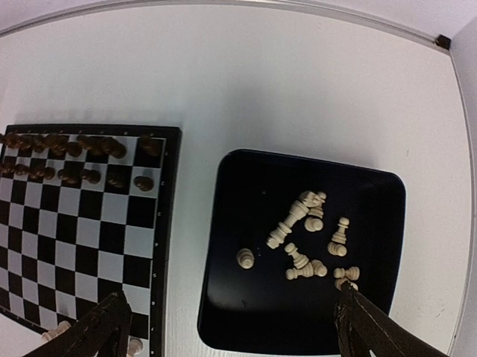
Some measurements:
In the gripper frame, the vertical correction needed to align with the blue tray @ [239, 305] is 15 centimeters down.
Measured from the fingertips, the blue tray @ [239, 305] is 18 centimeters away.
